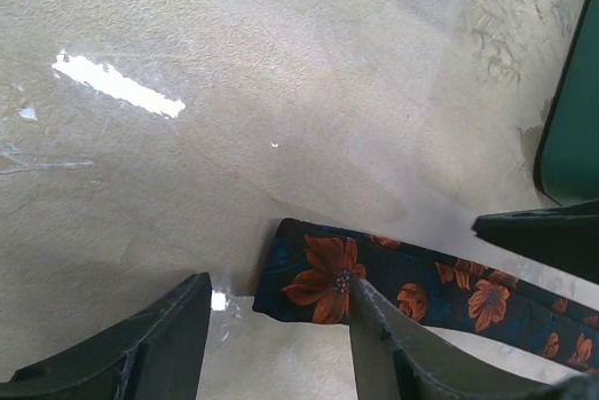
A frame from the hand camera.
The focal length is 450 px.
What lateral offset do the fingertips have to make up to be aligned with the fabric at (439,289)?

Roughly 74 mm to the right.

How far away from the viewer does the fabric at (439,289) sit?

About 216 mm from the camera.

